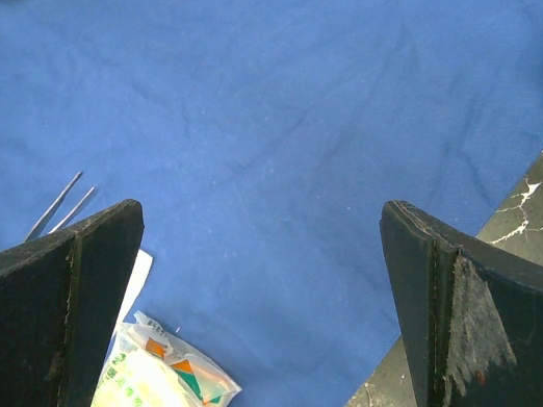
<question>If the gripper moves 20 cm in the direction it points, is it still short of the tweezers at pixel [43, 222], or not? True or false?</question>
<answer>false</answer>
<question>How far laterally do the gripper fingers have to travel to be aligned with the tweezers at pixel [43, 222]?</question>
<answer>18.5 cm left, roughly.</answer>
